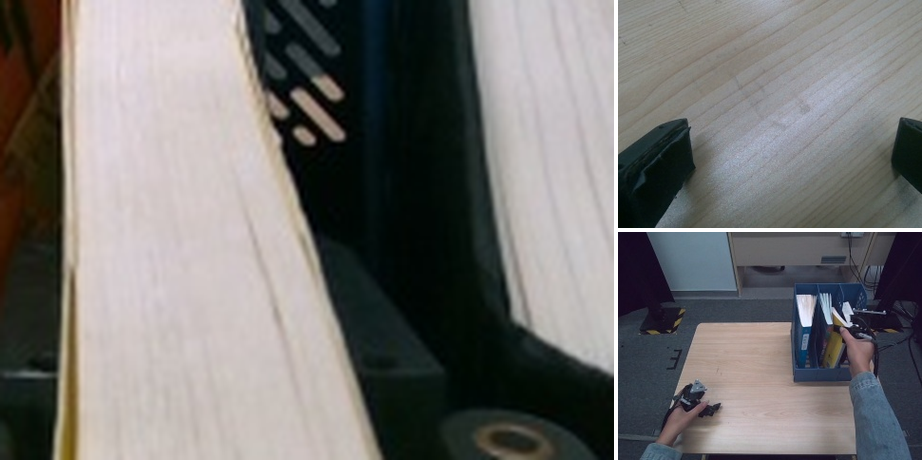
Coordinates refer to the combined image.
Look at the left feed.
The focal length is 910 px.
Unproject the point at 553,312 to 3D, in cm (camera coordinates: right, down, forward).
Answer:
(2.0, 0.7, 8.2)

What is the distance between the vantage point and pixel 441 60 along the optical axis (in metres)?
0.11

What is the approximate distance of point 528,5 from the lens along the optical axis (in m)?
0.11

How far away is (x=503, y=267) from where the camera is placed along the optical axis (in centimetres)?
8.6

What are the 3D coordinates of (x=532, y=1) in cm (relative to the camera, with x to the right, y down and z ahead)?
(2.4, -2.5, 10.7)

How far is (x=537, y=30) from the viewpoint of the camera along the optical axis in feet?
0.34

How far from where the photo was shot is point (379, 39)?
0.425 feet

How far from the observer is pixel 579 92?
0.10m

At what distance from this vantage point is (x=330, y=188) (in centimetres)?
32.0

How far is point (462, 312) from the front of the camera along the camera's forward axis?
0.270 ft
